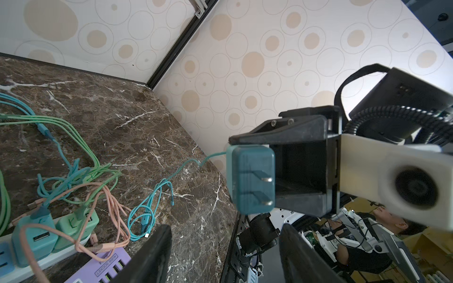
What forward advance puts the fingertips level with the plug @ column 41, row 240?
Approximately 0.055m
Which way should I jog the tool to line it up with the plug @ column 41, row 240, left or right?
Left
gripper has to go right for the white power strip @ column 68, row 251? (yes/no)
No
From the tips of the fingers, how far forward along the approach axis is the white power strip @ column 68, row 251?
Approximately 0.077m
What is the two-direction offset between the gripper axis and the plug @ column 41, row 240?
Left 0.207m, down 0.087m
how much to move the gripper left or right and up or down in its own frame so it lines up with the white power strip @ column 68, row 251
Left 0.220m, down 0.145m
